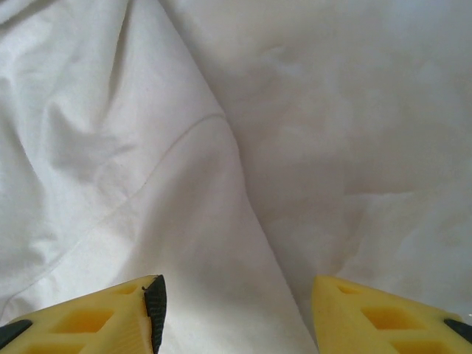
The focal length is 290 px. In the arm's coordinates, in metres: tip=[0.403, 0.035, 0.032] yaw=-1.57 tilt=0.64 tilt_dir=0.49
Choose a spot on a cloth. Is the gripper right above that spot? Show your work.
Cloth: at (158, 121)
Where the gripper would land: (253, 277)
Offset right in the picture: about -0.044 m
Offset up in the picture: about 0.066 m
Picture right, in the arm's axes = (cos(yaw), sin(yaw)) = (cos(-1.57), sin(-1.57)) = (0.001, -1.000)
Picture up, in the arm's axes = (-sin(yaw), cos(yaw)) = (1.000, 0.001)
Move = offset right * picture right + offset up * picture up = -0.044 * (0.001, -1.000) + 0.066 * (1.000, 0.001) = (0.066, 0.044) m
Target = tip + move = (0.403, 0.035) + (0.066, 0.044) = (0.469, 0.079) m
Length of the move = sqrt(0.066^2 + 0.044^2) = 0.079 m
Lined up (within 0.02 m)? 0.079 >= 0.02, so no
